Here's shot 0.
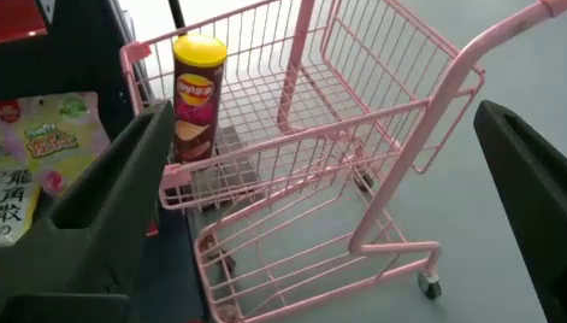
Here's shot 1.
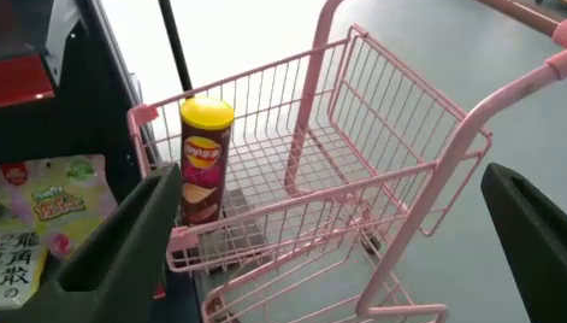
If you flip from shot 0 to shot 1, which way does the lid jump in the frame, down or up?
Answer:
down
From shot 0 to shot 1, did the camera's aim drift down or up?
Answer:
up
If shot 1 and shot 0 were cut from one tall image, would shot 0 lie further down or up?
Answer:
down
